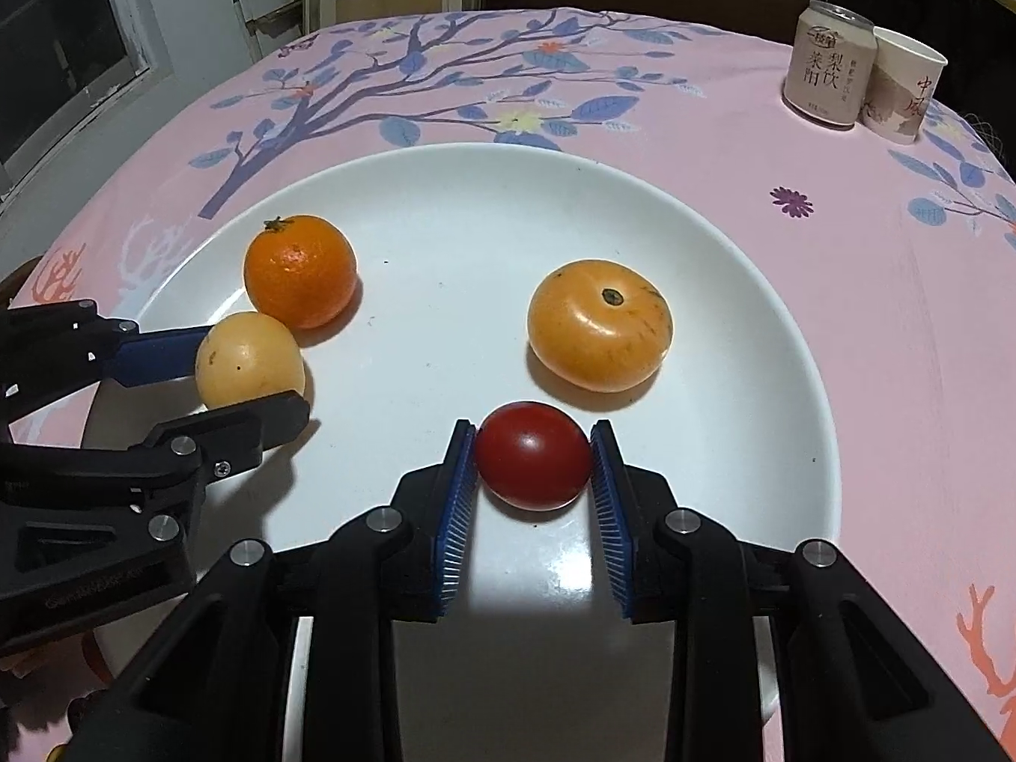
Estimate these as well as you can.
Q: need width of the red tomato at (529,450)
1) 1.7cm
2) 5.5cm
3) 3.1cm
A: 3
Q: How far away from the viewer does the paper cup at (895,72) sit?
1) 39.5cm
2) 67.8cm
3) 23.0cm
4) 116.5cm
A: 3
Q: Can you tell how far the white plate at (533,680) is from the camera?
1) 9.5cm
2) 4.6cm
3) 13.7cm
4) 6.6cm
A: 1
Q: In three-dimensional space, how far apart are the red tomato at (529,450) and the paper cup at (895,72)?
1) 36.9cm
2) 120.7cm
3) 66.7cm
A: 1
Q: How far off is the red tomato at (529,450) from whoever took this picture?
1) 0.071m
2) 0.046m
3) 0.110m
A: 3
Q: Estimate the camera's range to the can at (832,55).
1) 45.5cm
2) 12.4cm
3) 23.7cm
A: 3
